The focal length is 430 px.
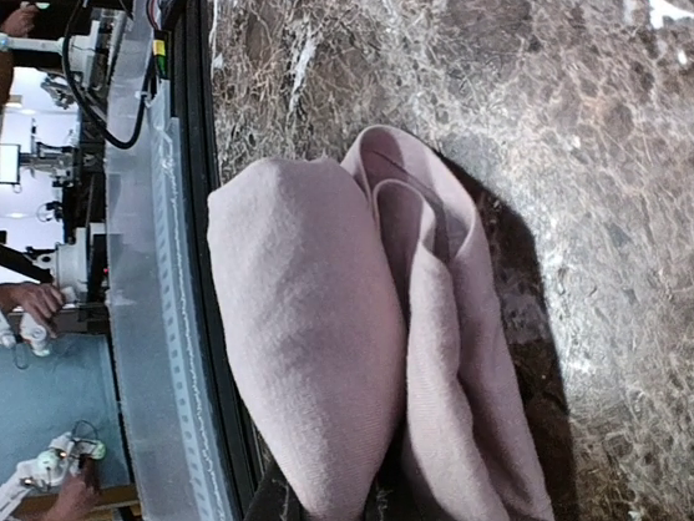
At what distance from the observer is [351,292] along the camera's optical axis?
7.9cm

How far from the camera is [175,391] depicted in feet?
0.878

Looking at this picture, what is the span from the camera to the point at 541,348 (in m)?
0.072

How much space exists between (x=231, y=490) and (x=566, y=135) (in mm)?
225

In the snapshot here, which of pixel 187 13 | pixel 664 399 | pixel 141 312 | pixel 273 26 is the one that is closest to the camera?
pixel 664 399

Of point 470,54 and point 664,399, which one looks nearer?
point 664,399

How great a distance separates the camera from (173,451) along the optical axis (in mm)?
293

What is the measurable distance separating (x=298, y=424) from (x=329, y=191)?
46mm

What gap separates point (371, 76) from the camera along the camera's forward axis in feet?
0.353

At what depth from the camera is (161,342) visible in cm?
29.2

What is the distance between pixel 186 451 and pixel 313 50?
261mm

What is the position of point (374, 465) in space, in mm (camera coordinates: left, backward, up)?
(-5, -71, -37)

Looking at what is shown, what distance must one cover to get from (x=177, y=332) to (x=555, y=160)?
24.3 centimetres

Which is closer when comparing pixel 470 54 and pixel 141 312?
pixel 470 54

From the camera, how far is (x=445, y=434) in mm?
66

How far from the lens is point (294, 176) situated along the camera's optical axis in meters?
0.083

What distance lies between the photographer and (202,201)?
0.215m

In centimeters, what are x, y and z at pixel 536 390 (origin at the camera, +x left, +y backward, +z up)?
(-3.6, -7.2, -2.4)

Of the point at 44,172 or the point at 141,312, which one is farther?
the point at 44,172

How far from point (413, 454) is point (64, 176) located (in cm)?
355.7

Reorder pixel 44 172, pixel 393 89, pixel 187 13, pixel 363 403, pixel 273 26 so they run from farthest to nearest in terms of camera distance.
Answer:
pixel 44 172 → pixel 187 13 → pixel 273 26 → pixel 393 89 → pixel 363 403

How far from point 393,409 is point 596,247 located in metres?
0.046

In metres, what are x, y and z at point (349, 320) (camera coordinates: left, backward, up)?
(0.000, -0.077, -0.011)
